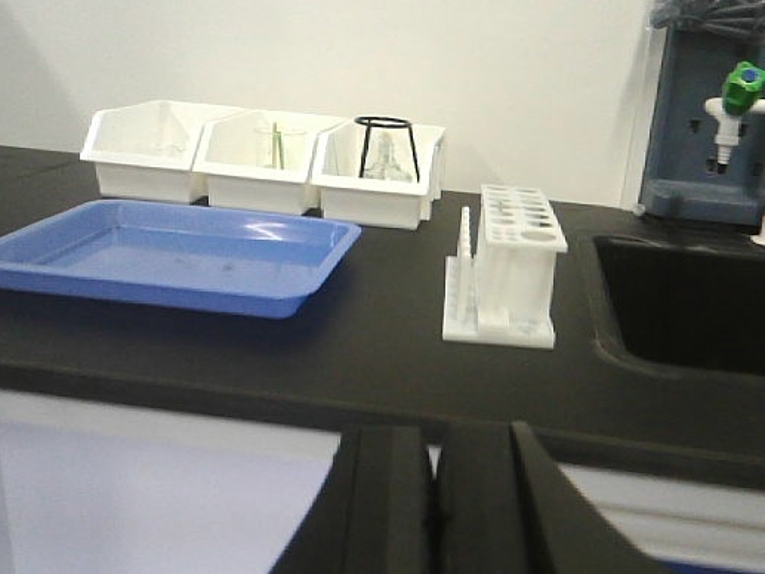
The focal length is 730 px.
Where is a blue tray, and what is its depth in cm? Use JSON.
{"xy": [116, 250], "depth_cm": 81.1}
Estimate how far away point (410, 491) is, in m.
0.098
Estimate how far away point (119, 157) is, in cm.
98.6
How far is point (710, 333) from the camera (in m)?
1.004
